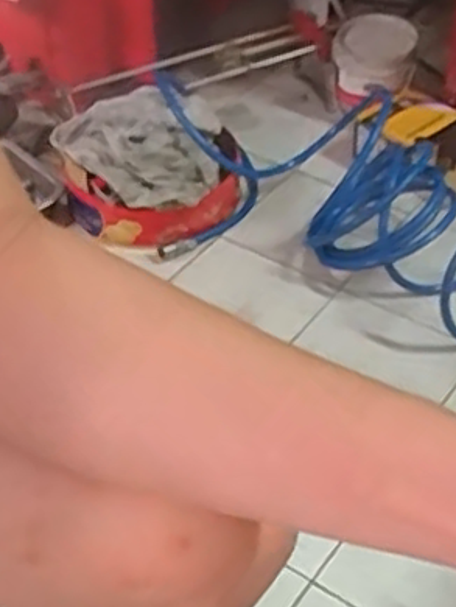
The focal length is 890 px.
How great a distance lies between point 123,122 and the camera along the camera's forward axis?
128.1 centimetres

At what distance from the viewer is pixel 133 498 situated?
339mm

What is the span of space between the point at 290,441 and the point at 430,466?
4.6 centimetres

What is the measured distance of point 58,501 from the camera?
1.142ft

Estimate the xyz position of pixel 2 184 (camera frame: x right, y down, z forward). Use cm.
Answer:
(-8.6, -4.5, 33.7)

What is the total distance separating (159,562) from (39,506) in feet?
0.17

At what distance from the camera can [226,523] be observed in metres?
0.35

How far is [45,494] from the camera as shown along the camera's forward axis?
1.143ft

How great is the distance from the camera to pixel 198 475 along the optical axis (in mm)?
313

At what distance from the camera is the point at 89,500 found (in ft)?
1.13

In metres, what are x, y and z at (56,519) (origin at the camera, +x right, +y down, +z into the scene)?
(-0.069, 0.087, 0.350)

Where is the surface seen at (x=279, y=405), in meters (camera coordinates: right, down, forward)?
(0.017, 0.035, 0.303)

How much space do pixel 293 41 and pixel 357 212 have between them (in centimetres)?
34.0

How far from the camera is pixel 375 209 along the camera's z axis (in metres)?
1.21

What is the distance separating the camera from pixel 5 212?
335 millimetres

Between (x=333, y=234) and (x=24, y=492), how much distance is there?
918 mm

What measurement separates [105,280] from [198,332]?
0.04 metres
